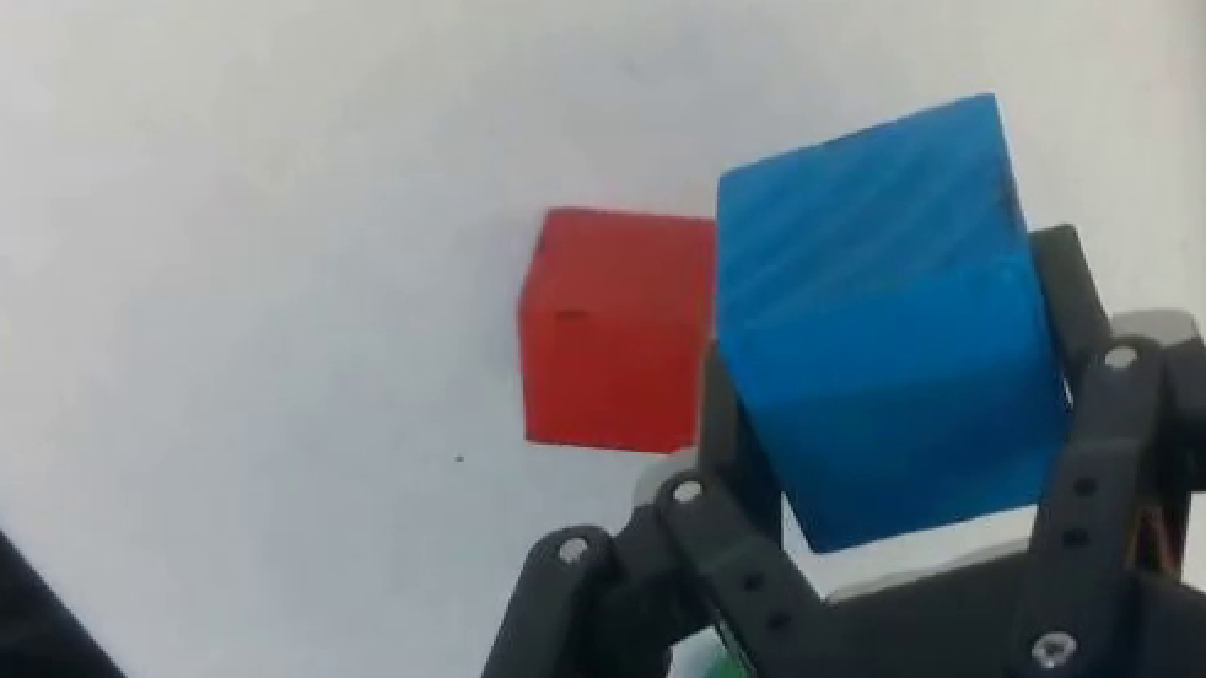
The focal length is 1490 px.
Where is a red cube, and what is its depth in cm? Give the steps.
Location: (615, 330)
Edges: (604, 447), (623, 212)
Size in pixels = sqrt((623 - 604)**2 + (447 - 212)**2) = 236 px
Physical size ~ 6.7 cm
Depth = focal length * physical size / size in pixels = 1490 * 6.7 / 236 = 42.3 cm
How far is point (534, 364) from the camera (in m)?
0.409
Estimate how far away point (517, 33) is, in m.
0.394
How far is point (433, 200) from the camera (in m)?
0.432
